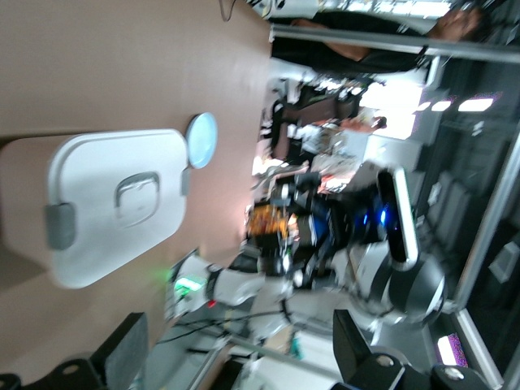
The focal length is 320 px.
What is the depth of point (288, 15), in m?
1.382
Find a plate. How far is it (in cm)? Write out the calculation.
Location: (203, 130)
Edges: (201, 114), (201, 167)
Size in the image = 167 - 114 = 53 px
True size ≈ 18.3 cm
Distance = focal length * true size / size in the image = 320 * 18.3 / 53 = 110.5 cm
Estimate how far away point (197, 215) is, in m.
1.169
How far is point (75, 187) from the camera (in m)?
0.432
